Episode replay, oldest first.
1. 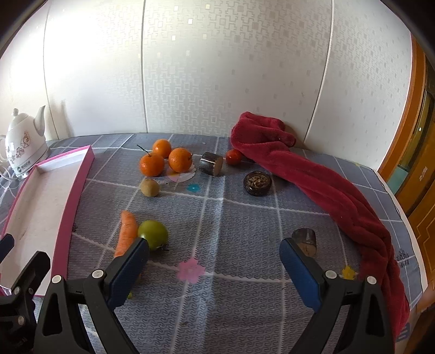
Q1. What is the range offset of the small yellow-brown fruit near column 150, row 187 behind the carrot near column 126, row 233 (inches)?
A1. 2.2 inches

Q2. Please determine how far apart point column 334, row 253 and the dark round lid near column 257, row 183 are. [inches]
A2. 6.1 inches

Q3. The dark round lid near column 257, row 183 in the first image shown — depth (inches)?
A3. 9.3 inches

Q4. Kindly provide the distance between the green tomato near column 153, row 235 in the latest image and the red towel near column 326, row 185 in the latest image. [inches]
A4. 9.7 inches

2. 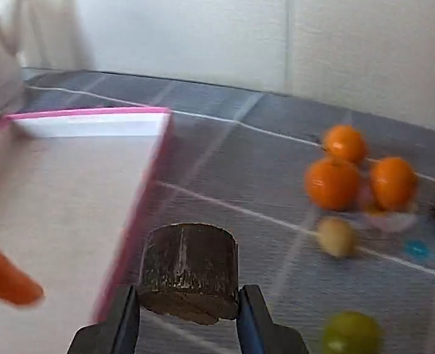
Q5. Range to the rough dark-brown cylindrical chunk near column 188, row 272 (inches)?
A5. 4.4 inches

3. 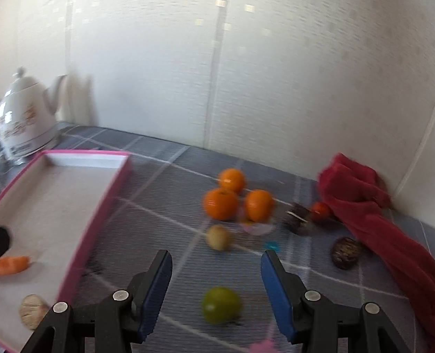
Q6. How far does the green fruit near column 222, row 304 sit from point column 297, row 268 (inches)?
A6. 4.3 inches

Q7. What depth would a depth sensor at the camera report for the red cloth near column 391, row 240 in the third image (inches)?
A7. 8.1 inches

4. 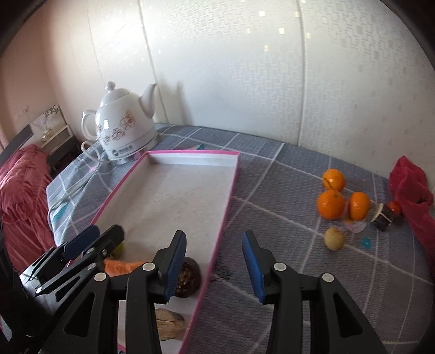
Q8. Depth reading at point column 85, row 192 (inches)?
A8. 10.4 inches

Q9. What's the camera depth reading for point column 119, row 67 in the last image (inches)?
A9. 16.4 inches

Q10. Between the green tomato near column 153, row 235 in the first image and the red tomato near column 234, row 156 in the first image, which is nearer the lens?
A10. the green tomato

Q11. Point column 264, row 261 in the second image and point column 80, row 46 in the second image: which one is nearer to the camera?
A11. point column 264, row 261 in the second image

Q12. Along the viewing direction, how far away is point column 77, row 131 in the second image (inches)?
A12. 14.4 inches

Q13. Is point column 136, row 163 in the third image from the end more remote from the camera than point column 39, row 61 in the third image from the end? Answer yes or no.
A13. no

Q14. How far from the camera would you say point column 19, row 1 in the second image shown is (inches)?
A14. 15.2 inches

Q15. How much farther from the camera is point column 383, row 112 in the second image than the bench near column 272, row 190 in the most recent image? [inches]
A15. 5.7 inches

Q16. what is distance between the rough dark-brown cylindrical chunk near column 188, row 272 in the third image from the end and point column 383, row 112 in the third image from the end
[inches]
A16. 13.7 inches

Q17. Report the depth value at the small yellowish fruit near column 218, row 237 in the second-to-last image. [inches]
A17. 8.5 inches

